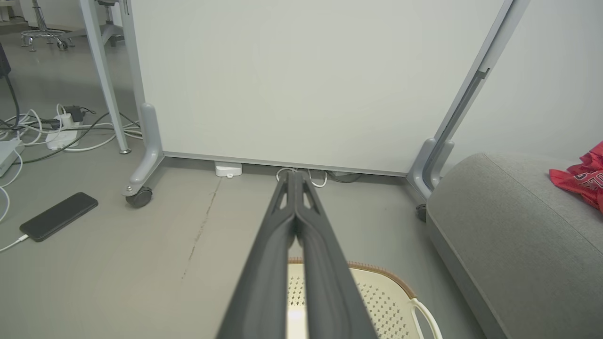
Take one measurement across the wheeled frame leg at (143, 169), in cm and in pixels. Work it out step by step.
Real size ≈ 27.7 cm
Edges: (135, 207), (156, 116)
Size in pixels = sqrt((156 - 135)^2 + (207 - 116)^2) = 93 px
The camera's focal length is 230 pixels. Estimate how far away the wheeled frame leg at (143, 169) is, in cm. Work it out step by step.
Distance from the camera = focal length * real size / size in pixels = 230 * 27.7 / 93 = 68.5 cm
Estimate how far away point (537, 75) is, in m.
0.708
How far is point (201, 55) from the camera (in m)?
0.612
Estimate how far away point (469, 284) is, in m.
0.503
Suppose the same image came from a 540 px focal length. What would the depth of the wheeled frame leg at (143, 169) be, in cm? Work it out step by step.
Distance from the camera = focal length * real size / size in pixels = 540 * 27.7 / 93 = 160.8 cm
